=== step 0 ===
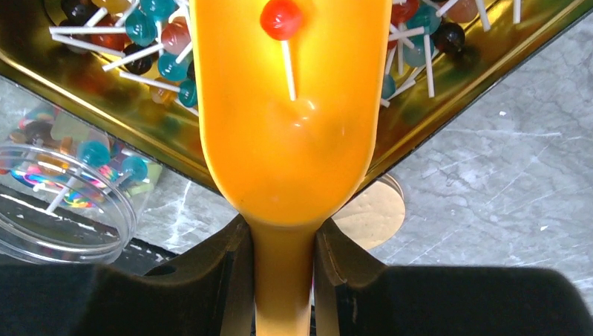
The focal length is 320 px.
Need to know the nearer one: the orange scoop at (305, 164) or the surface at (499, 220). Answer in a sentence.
That would be the orange scoop at (305, 164).
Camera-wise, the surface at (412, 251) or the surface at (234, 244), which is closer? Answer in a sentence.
The surface at (234, 244) is in front.
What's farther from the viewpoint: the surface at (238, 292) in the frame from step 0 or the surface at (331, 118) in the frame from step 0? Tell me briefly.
Farther: the surface at (331, 118) in the frame from step 0
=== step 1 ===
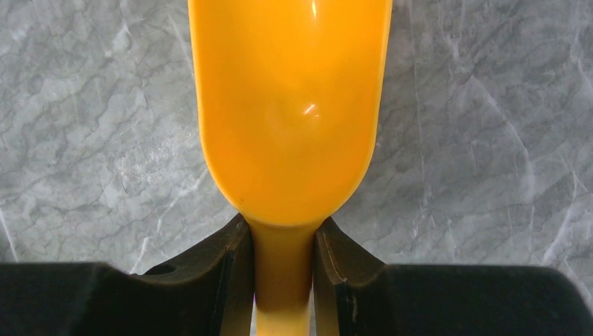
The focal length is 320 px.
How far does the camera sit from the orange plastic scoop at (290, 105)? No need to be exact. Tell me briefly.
Roughly 10 centimetres from the viewpoint.
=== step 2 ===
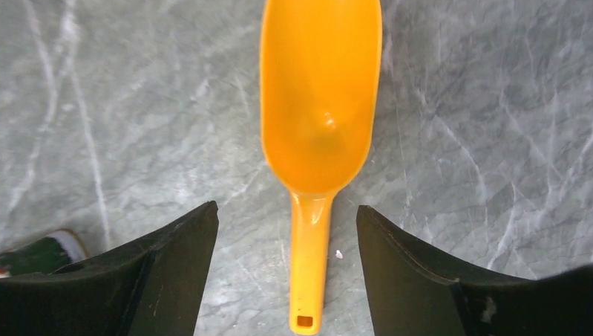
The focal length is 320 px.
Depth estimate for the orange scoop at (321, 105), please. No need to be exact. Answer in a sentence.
That's 17 centimetres.
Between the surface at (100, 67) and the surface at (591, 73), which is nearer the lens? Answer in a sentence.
The surface at (591, 73) sits closer.
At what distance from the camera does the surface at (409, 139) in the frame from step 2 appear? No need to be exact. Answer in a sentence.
The camera is 20 centimetres from the surface at (409, 139) in the frame from step 2.
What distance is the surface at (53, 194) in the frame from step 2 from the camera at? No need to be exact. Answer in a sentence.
It's about 25 centimetres away.
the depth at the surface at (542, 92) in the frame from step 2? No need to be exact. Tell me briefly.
About 19 centimetres from the camera.
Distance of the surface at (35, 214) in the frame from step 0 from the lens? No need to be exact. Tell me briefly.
Approximately 25 centimetres.
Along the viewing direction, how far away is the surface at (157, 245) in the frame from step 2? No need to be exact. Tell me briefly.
Depth: 9 centimetres.
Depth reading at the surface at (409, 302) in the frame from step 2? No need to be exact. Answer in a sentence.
The camera is 8 centimetres from the surface at (409, 302) in the frame from step 2.
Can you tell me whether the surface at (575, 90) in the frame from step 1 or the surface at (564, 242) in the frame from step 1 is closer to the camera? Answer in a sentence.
The surface at (575, 90) in the frame from step 1 is the nearer one.
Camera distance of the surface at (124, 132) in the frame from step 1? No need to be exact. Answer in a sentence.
I'd estimate 16 centimetres.
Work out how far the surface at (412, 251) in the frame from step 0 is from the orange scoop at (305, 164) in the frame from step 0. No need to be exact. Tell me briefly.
About 21 centimetres apart.
